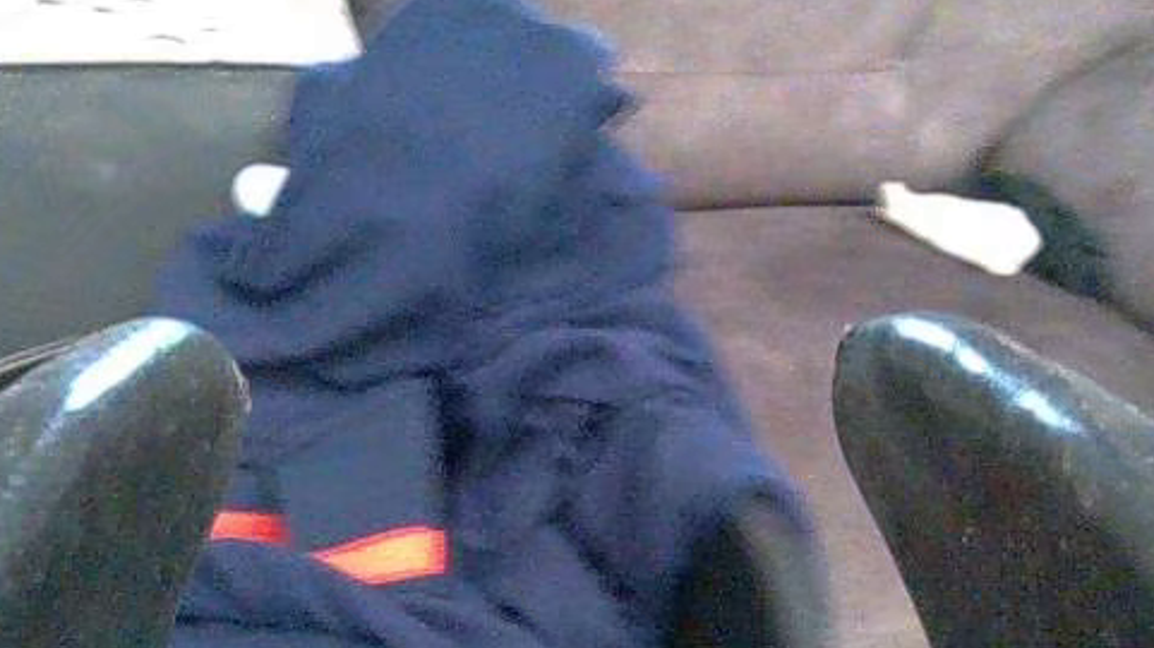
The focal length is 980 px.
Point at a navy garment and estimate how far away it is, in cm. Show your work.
Pixel: (459, 253)
Edge pixels: (187, 242), (661, 644)
Span in the image = √((661 − 187)² + (644 − 242)²) = 622 px
Real span ≈ 21.6 cm
Distance from the camera = focal length × real span ÷ span in the image = 980 × 21.6 ÷ 622 = 34.0 cm
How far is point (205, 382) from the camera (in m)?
0.09
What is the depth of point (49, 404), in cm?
7.2
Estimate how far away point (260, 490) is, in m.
0.33
